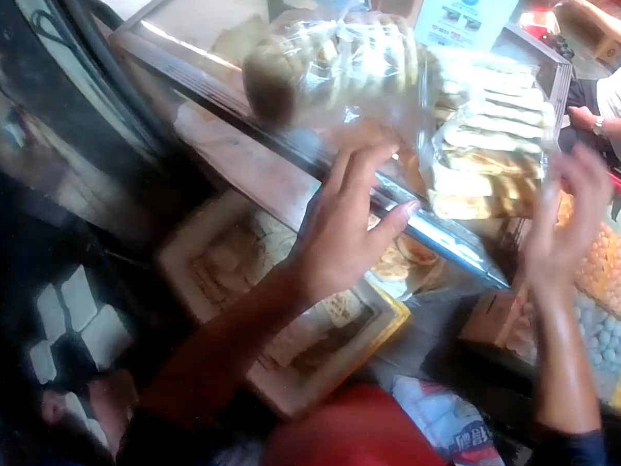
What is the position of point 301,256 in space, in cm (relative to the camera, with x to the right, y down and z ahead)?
(-0.8, 2.0, 28.0)

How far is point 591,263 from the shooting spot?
75.1 cm

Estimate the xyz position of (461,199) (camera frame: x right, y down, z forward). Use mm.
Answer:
(156, -34, 303)

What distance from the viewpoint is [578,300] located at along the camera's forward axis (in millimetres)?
714

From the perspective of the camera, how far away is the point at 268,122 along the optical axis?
363 millimetres

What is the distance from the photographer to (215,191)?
83.9 centimetres

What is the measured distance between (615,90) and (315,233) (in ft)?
3.873

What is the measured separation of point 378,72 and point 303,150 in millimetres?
124

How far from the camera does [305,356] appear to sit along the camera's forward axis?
0.920 metres

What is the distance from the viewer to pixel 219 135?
2.456 ft

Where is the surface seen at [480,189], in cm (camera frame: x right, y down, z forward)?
(17.7, -4.5, 29.8)

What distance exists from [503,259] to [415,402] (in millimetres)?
979

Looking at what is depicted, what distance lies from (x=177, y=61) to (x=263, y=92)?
216mm

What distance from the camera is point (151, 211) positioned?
0.740 m

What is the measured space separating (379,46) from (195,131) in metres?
0.565

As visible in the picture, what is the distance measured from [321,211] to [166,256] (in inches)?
26.93

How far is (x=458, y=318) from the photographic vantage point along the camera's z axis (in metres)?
1.253

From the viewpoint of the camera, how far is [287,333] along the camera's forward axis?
0.924 meters
